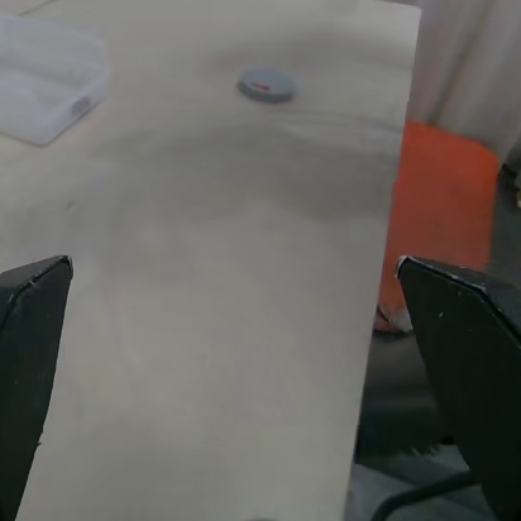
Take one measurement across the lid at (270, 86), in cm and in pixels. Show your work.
Physical size: about 5.4 cm
Edge pixels: (237, 86), (295, 86)
Size in the image = 295 - 237 = 58 px
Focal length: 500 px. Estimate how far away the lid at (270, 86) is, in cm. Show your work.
Depth = focal length * physical size / size in the image = 500 * 5.4 / 58 = 46.6 cm
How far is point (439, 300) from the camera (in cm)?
8.9
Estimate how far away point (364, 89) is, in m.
0.464
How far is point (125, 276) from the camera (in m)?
0.264
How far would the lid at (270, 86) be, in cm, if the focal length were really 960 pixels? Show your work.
Depth = focal length * physical size / size in the image = 960 * 5.4 / 58 = 89.4 cm
